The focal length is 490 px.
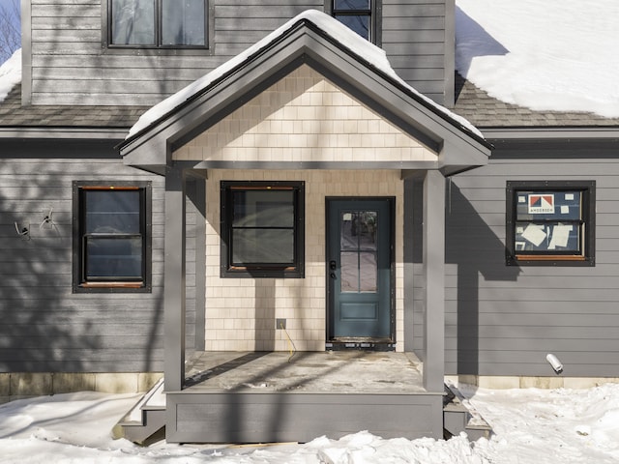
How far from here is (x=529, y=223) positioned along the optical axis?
285 inches

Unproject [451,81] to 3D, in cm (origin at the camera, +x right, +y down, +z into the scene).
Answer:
(209, -222, 729)

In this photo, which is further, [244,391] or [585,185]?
[585,185]

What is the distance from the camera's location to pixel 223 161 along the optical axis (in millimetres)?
5379

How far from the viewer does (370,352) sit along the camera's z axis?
7262 millimetres

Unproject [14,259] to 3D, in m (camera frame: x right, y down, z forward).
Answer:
(-4.25, 0.40, 7.12)

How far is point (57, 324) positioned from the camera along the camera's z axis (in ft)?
23.5

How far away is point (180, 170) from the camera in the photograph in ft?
17.5

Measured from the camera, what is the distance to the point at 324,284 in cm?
740

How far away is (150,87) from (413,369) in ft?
18.0

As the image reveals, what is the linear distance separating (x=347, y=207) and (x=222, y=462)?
410 cm

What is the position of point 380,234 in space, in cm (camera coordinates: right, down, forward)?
(109, 4, 757)

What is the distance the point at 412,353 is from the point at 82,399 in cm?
475

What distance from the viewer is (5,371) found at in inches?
282

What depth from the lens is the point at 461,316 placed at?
720cm

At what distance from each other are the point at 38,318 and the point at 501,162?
7.09 meters

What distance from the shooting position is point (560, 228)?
285 inches

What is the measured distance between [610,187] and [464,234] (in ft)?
7.18

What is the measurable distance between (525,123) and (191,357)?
5.66 m

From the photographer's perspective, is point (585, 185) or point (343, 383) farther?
point (585, 185)

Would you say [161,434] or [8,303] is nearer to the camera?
[161,434]
